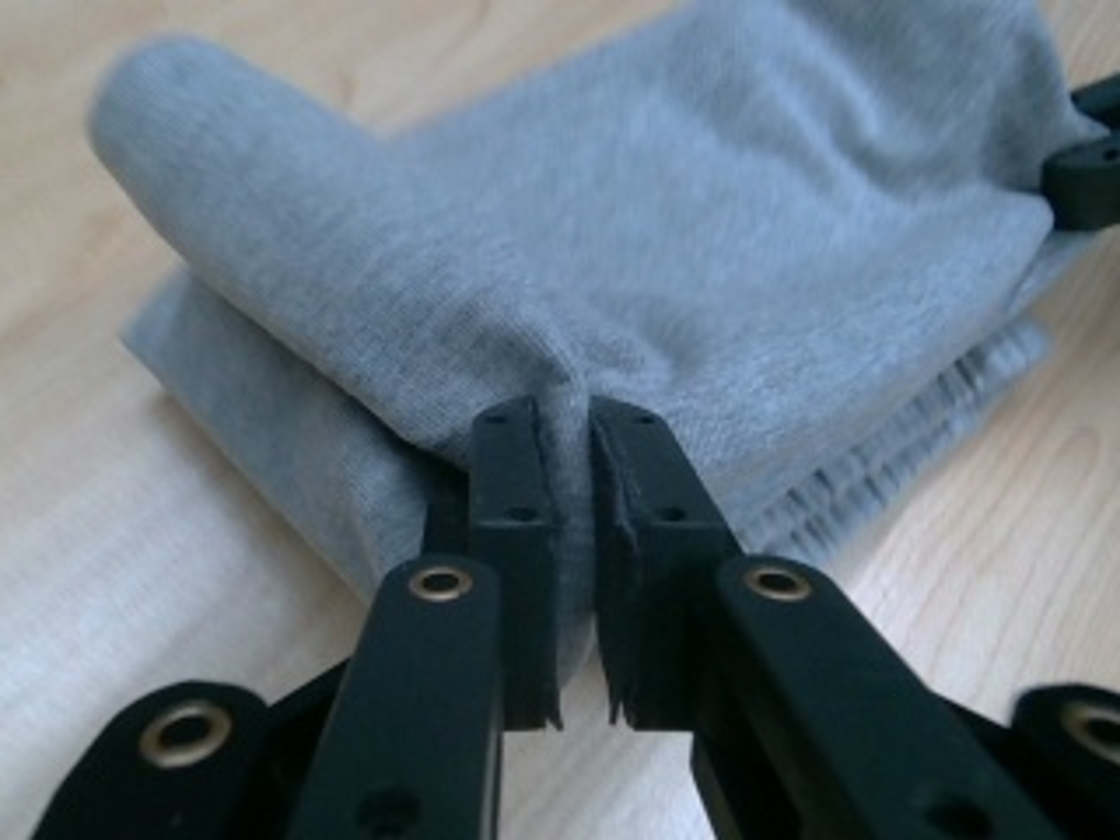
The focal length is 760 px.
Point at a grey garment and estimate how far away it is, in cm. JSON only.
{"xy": [719, 232], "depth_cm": 18.1}
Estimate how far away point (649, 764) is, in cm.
15.1
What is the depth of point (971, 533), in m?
0.189
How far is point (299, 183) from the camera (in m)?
0.107
